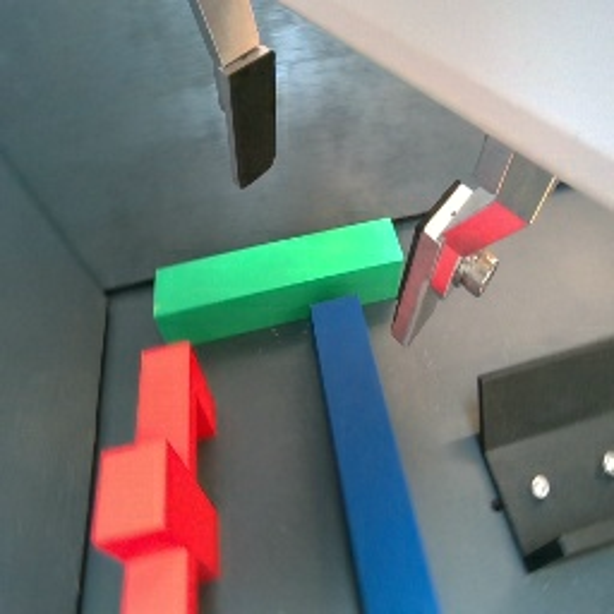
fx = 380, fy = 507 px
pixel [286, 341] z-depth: 314 mm.
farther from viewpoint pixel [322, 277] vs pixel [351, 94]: Pixel [351, 94].
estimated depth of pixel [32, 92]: 319 mm.
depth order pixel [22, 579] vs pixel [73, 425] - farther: Pixel [73, 425].
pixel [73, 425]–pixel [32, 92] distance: 219 mm.
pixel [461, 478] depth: 256 mm.
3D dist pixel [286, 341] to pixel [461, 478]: 151 mm.
